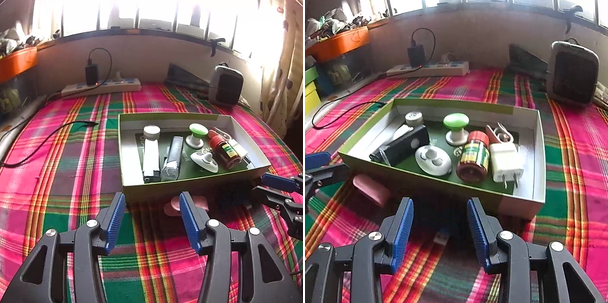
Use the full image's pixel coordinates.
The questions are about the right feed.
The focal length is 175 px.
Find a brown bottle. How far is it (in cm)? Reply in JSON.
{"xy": [473, 161], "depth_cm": 16.7}
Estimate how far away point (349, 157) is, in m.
0.19
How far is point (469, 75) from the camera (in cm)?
43.1
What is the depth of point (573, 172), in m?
0.17
